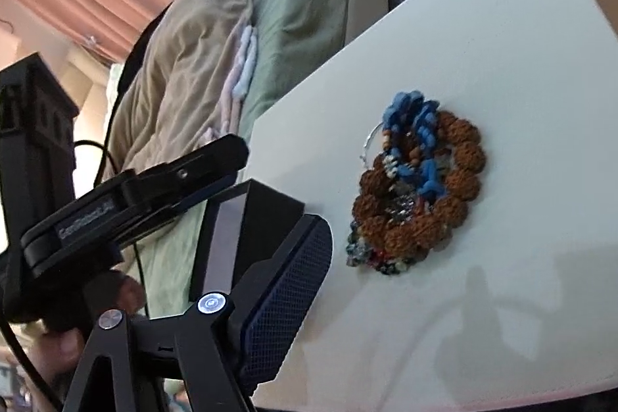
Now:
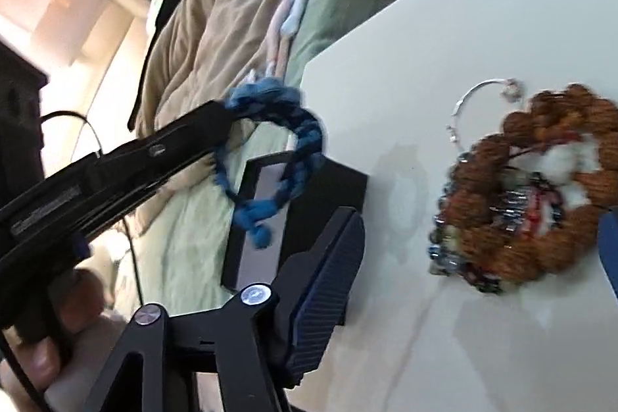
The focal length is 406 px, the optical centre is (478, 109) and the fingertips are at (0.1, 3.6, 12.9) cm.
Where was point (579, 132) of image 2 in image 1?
[444, 145]
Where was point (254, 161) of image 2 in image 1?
[213, 198]
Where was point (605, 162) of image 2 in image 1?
[459, 163]
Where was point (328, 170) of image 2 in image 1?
[273, 200]
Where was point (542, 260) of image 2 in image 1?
[419, 241]
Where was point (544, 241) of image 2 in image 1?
[417, 223]
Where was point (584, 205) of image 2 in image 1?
[445, 196]
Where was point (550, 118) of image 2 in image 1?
[423, 136]
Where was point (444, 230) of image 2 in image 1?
[356, 231]
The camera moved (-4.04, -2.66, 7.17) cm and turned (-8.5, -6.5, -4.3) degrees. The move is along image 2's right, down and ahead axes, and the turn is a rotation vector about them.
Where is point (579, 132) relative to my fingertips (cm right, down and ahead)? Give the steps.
In image 1: (444, 145)
Lens distortion: small
With the camera's turn undone = (444, 145) rotated by (8.5, 6.5, 4.3) degrees = (490, 84)
Parallax in x = 490 - 579 = -89 px
Pixels from centre = 490 - 478 = 12 px
Depth = (focal length * move right - pixels from centre * move ahead) / parallax = (406 * (-4.04) - 12 * 7.17) / (-89) = (-1640.24 - 86.04) / (-89) = -1726.28 / (-89) = 19.4 cm
Right of the camera ≈ 5.0 cm
Down from the camera ≈ 1.2 cm
Offset = (right, down, depth) - fingertips = (5.0, 1.2, 19.4) - (0.1, 3.6, 12.9) = (4.9, -2.4, 6.5) cm
Would closing now pinch that exact spot? no
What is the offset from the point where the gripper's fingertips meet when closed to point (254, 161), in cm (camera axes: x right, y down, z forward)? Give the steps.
In image 1: (213, 198)
Lens distortion: too large to triangulate
Depth by eye ≈ 30.8 cm
Right of the camera ≈ -19.2 cm
Down from the camera ≈ 4.5 cm
Offset = (right, down, depth) - fingertips = (-19.2, 4.5, 30.8) - (0.1, 3.6, 12.9) = (-19.3, 0.9, 17.9) cm
Would closing now pinch that exact spot? no
